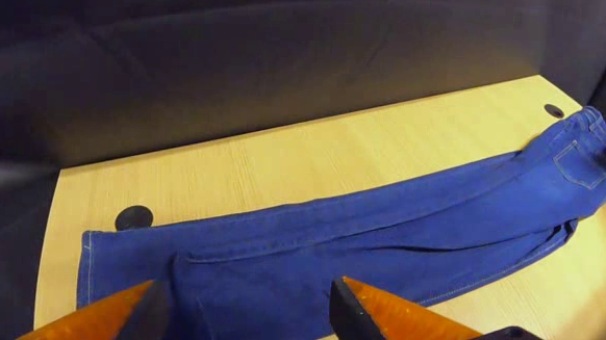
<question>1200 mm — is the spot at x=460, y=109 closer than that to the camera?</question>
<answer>Yep</answer>
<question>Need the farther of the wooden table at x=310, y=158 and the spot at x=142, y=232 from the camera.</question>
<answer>The wooden table at x=310, y=158</answer>
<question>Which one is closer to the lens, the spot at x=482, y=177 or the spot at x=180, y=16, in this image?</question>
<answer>The spot at x=180, y=16</answer>
